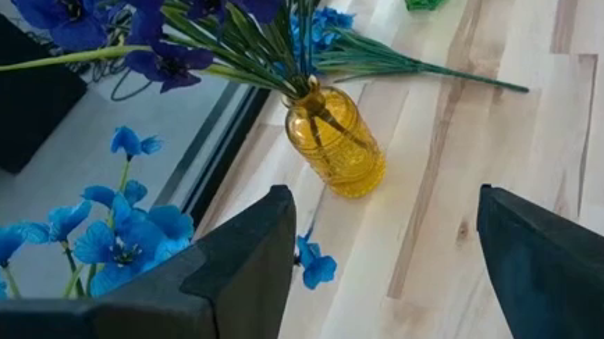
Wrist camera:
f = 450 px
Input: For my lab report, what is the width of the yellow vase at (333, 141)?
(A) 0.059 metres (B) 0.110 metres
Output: (A)
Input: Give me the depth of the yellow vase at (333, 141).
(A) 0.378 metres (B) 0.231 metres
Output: (A)
